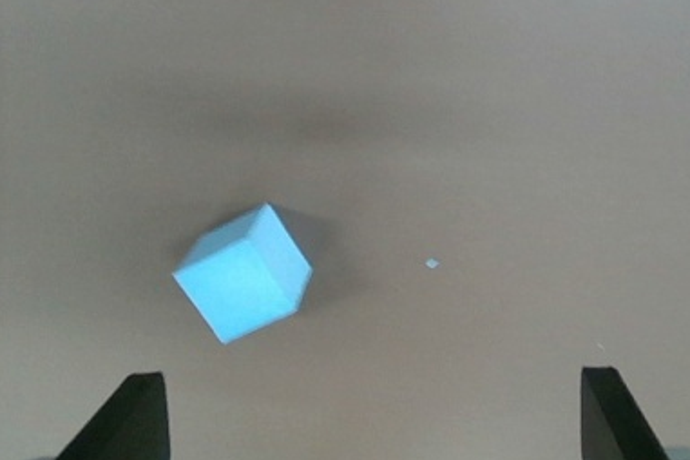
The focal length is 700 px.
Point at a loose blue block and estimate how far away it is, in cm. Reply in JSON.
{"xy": [243, 274], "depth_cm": 46.1}
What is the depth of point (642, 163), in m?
0.488
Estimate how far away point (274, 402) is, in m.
0.559
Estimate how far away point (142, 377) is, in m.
0.144
